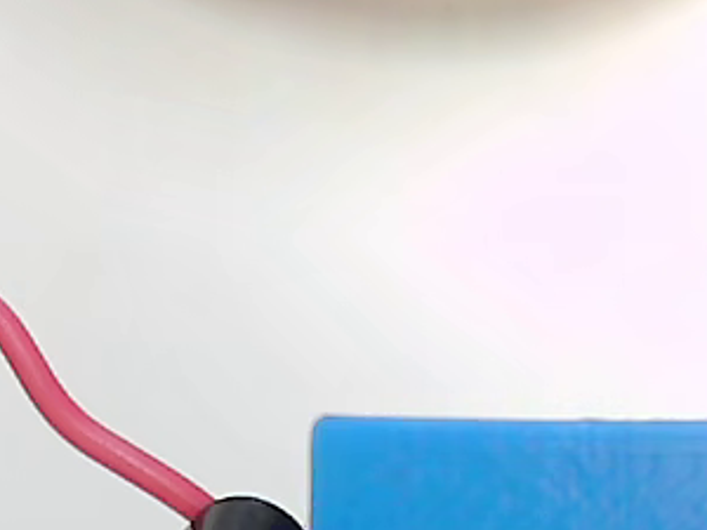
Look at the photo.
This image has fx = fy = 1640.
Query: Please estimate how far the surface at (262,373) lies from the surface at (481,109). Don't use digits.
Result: two inches
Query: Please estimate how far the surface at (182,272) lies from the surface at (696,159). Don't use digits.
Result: three inches
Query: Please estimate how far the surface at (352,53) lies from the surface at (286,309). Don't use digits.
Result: two inches
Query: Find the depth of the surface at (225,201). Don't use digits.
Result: ten inches
